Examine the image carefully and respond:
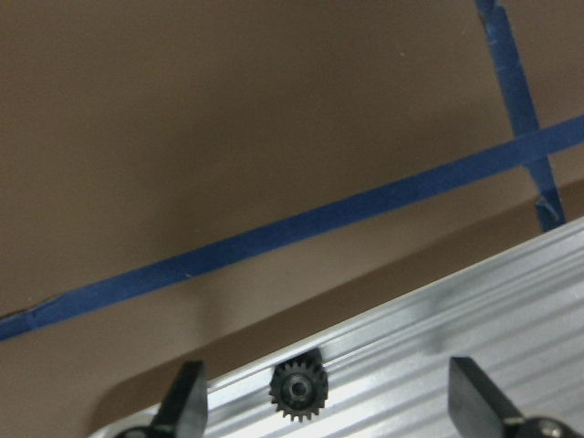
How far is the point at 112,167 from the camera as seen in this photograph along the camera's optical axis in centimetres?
15.9

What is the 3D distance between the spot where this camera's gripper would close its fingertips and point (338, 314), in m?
0.022

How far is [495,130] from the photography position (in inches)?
6.28

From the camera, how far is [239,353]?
16.6 cm

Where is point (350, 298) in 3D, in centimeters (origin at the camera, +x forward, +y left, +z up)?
(16.4, -2.2, -3.1)

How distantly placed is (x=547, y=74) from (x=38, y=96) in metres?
0.189

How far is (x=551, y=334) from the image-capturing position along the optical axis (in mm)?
166

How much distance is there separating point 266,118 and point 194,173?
3.4cm

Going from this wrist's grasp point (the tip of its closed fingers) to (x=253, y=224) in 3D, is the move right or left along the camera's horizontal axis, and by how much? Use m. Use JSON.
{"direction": "left", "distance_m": 0.027}

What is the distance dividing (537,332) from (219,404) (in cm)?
12.7

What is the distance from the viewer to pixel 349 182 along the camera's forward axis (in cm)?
16.1

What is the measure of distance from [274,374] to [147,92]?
114 mm

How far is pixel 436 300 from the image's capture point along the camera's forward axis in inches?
6.41

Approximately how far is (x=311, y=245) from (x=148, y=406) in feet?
0.296

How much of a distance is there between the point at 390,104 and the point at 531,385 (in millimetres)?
124

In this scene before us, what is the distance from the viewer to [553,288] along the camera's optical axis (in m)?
0.164

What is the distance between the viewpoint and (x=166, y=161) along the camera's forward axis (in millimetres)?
160

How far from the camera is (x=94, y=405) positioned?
16.7 centimetres

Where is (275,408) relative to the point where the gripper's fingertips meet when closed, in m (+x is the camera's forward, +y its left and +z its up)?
(0.006, 0.019, -0.017)

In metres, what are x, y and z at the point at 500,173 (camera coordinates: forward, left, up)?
(0.161, -0.078, 0.017)

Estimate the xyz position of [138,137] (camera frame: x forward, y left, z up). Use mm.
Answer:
(159, 58, 31)

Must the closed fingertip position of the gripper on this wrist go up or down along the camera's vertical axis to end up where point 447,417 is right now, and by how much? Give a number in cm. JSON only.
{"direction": "down", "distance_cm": 2.1}
